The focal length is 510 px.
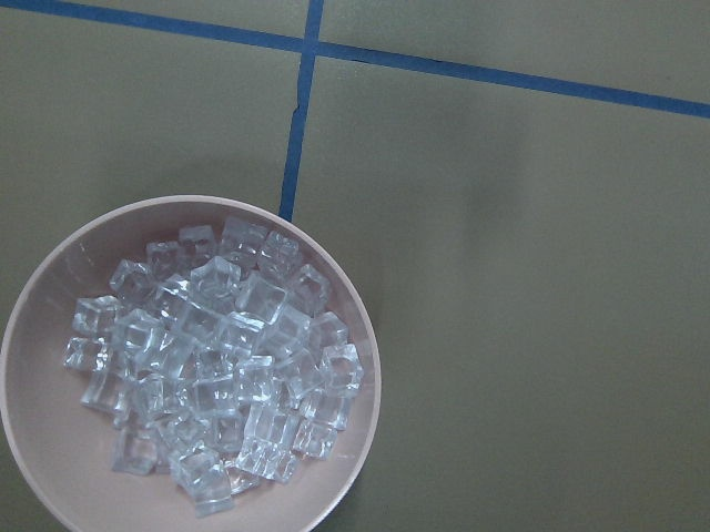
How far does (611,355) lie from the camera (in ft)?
1.252

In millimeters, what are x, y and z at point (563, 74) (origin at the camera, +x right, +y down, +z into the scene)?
(151, -139, 375)

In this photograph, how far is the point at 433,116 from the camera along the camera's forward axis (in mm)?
372

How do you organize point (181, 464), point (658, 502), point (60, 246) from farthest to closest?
point (658, 502) → point (181, 464) → point (60, 246)

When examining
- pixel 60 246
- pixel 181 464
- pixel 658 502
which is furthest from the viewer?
pixel 658 502

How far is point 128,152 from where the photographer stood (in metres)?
0.364

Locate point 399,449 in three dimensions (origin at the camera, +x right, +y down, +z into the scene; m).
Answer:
(0.032, 0.136, 0.377)

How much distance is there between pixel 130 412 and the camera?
328 millimetres

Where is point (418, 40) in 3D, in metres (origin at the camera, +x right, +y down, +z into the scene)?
(0.045, -0.162, 0.370)

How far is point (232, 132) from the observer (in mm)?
367

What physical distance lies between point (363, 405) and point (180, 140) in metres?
0.224

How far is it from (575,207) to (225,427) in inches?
11.31

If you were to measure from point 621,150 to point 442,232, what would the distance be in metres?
0.146

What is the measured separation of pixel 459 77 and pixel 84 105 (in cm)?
26.8

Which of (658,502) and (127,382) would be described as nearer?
(127,382)

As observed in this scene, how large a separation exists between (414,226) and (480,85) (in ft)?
0.371

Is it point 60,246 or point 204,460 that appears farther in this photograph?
point 204,460

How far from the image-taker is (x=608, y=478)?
38.3 centimetres

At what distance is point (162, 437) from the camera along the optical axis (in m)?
0.315

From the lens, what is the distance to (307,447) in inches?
12.76

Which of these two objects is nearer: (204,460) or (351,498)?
(204,460)

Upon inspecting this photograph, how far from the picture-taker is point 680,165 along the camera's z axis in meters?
0.380

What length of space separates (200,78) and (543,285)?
11.41 inches
